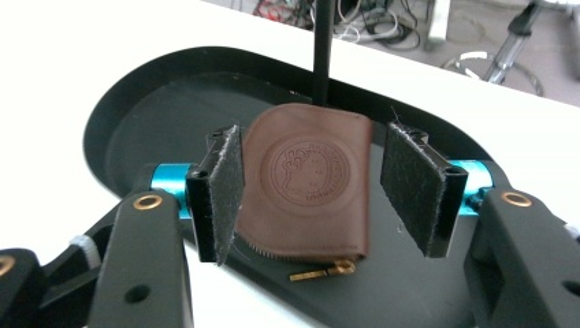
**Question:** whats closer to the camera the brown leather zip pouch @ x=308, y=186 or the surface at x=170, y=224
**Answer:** It looks like the surface at x=170, y=224 is nearer.

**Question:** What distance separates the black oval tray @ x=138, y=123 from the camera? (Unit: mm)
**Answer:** The black oval tray @ x=138, y=123 sits about 244 millimetres away.

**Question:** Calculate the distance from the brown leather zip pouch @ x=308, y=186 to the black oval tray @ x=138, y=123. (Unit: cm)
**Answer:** Approximately 16.0 centimetres.

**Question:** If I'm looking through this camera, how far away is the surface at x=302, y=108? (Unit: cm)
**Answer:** Somewhere near 20.4 centimetres.

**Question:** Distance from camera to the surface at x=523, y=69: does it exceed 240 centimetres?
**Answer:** No

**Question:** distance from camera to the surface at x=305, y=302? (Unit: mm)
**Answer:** It's about 162 millimetres away.

